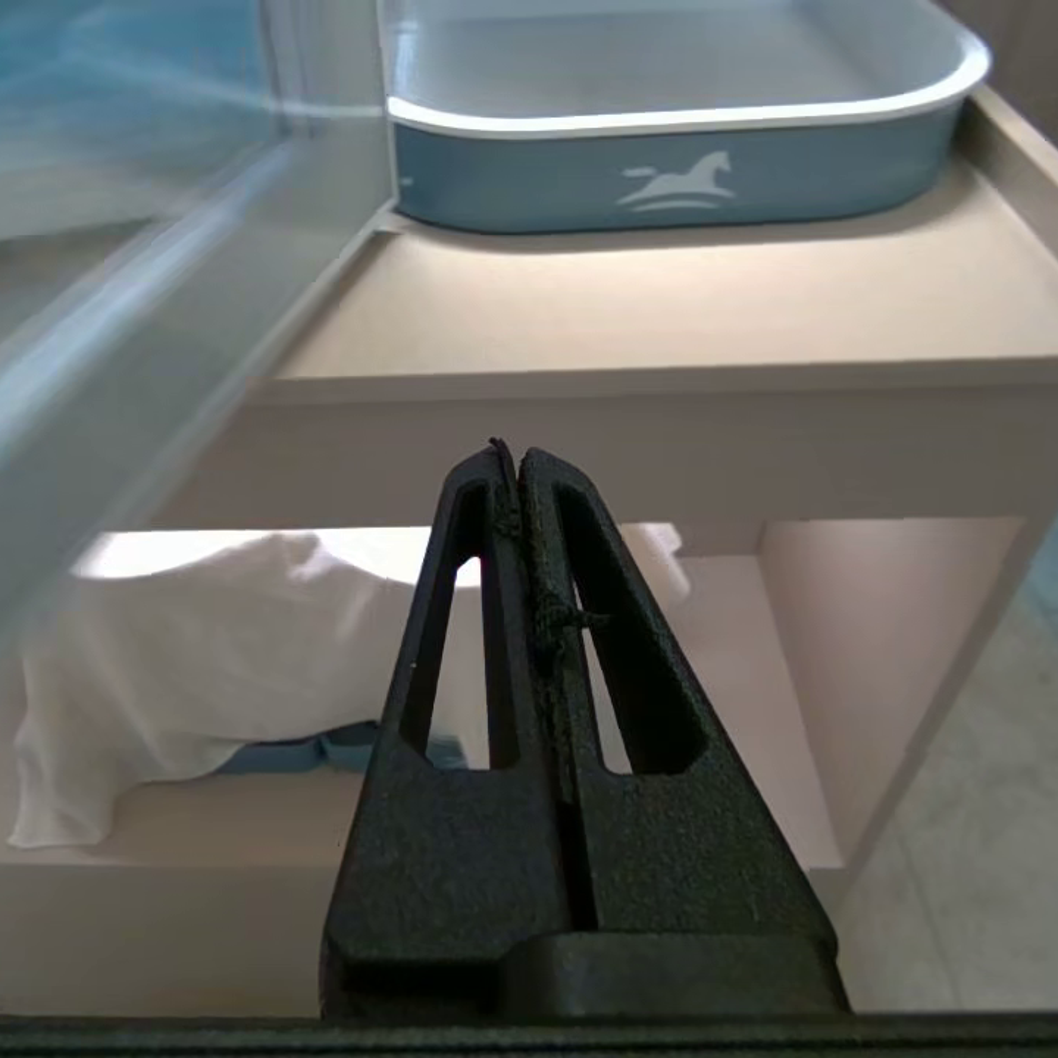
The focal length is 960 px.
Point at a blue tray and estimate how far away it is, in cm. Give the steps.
Position in the image: (669, 149)
Endpoints: (388, 116), (958, 116)
Size in the image = 958 - 388 = 570 px
Actual size ≈ 29.4 cm
Distance from the camera = focal length × actual size / size in the image = 960 × 29.4 / 570 = 49.5 cm
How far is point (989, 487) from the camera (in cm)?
47.6
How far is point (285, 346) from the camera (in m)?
0.440
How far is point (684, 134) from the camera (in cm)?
46.9
